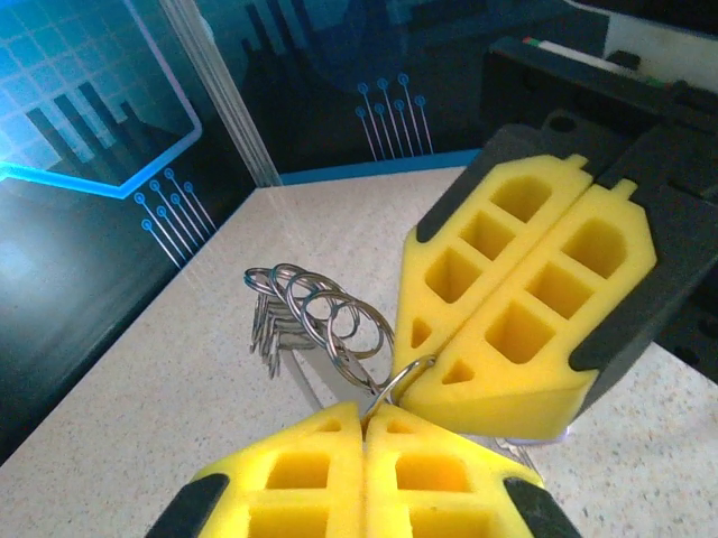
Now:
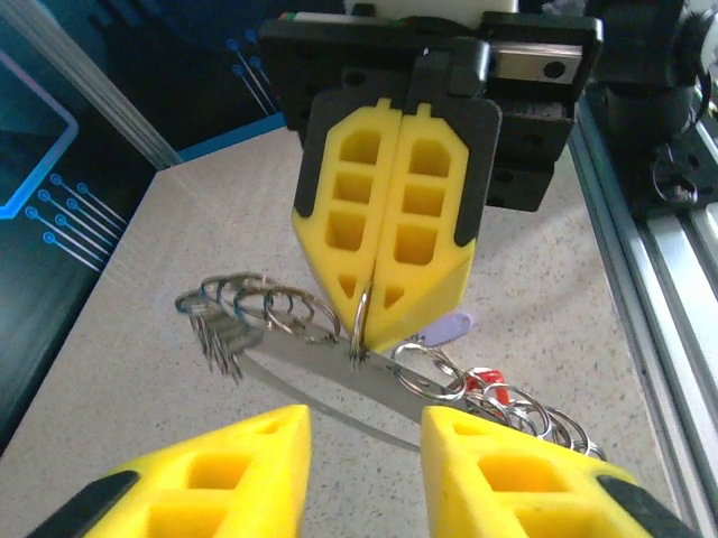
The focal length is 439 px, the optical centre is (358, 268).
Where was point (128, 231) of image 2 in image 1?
[215, 237]
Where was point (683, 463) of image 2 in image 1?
out of view
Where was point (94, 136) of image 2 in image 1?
[212, 143]
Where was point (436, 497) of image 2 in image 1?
on the gripper
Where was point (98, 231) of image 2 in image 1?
[189, 229]
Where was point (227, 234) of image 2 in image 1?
[311, 264]
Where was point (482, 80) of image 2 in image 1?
moved
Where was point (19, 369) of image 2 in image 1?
[83, 340]
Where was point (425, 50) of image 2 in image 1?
moved
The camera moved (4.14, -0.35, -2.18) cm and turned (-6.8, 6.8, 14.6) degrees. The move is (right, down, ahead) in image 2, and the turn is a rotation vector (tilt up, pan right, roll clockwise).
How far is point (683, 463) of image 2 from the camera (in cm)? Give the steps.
In image 1: out of view, so can't triangulate
Estimated depth ≈ 26.5 cm
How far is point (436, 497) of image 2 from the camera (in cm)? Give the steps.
In image 1: it moves with the camera, so can't triangulate
Estimated depth ≈ 7.7 cm
